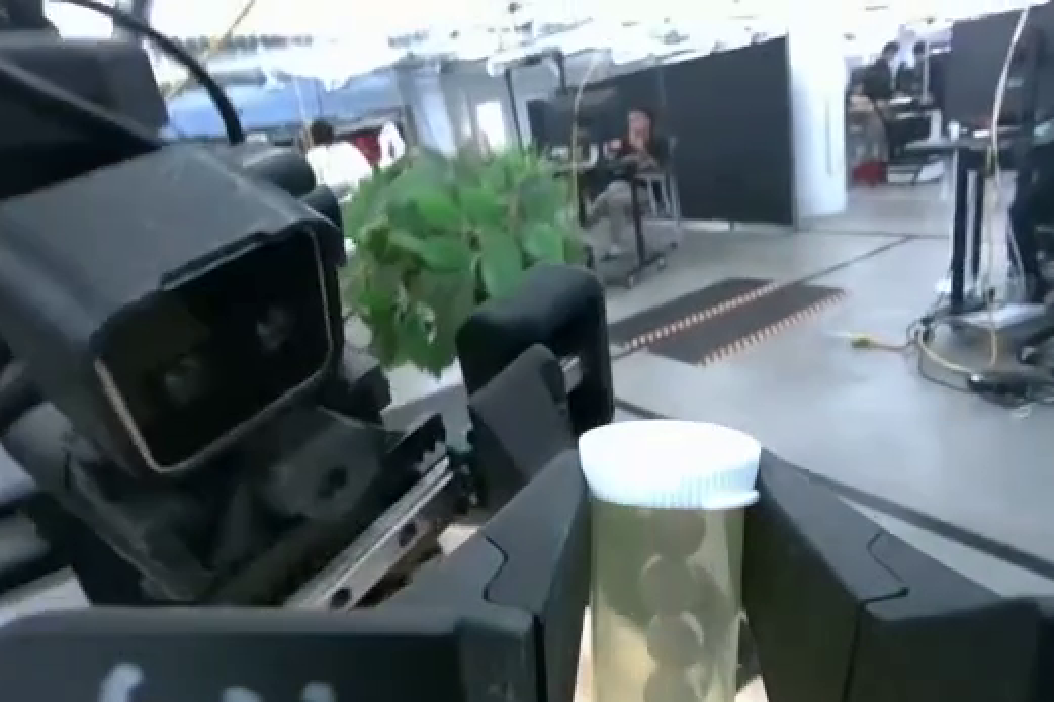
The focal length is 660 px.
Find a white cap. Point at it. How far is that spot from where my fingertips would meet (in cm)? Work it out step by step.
Where the fingertips would meet: at (651, 480), depth ≈ 10.9 cm
White cap: at (660, 464), depth ≈ 8.9 cm
Forward = object depth − fingertip depth = 8.9 − 10.9 = -2.0 cm
Right of the fingertips ≈ -0.1 cm
Down from the fingertips ≈ -0.6 cm
Straight-line distance = √(forward² + right² + down²) = √((-2.0)² + (-0.1)² + (-0.6)²) = 2.1 cm
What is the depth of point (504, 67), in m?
4.964
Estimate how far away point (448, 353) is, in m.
0.532
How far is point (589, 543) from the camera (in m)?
0.093
